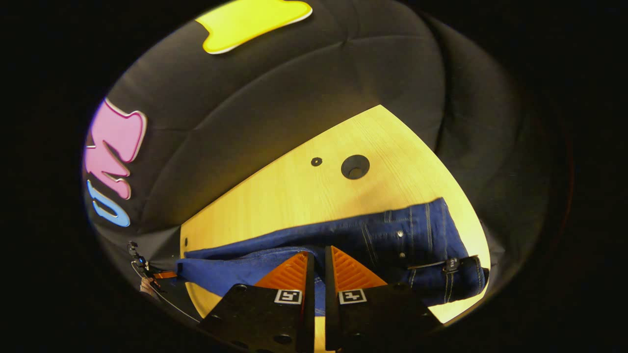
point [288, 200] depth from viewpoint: 32.0 centimetres.
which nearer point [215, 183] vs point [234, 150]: Point [234, 150].
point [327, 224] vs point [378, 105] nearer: Point [327, 224].
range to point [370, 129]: 31.2 centimetres.
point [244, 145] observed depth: 30.5 centimetres.
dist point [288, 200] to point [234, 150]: 17.1 centimetres.
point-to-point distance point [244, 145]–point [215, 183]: 16.7 centimetres.
